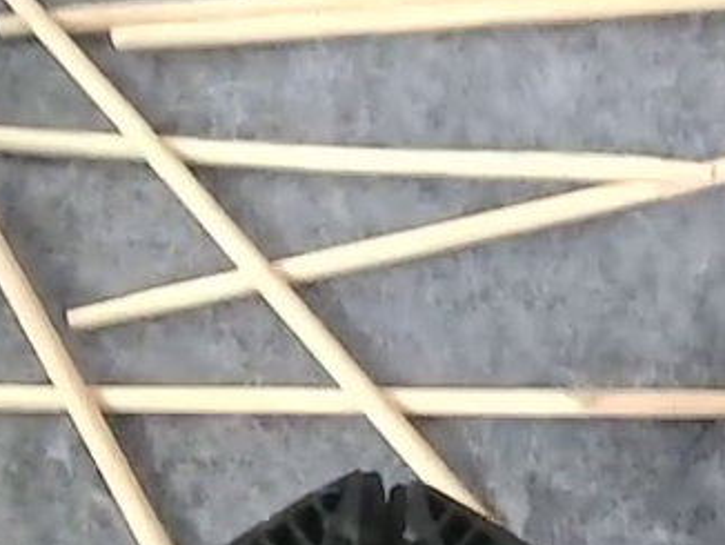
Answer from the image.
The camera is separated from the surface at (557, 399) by 0.205 metres.
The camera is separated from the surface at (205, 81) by 0.246 metres.
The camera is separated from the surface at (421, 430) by 0.212 metres.
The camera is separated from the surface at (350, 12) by 0.239 metres.
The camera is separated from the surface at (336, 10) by 0.240 metres.
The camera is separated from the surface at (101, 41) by 0.255 metres.
